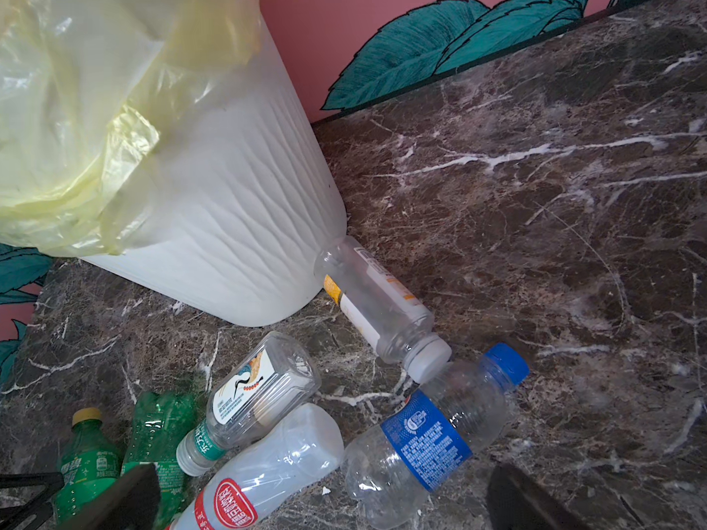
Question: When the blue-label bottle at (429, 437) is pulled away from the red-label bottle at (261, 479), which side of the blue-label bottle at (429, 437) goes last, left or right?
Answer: left

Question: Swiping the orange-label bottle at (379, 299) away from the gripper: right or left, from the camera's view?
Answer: right

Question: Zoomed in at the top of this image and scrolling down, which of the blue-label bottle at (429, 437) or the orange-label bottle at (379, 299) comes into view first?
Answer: the orange-label bottle

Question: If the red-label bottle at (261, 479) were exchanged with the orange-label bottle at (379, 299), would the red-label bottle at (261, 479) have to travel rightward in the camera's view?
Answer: yes

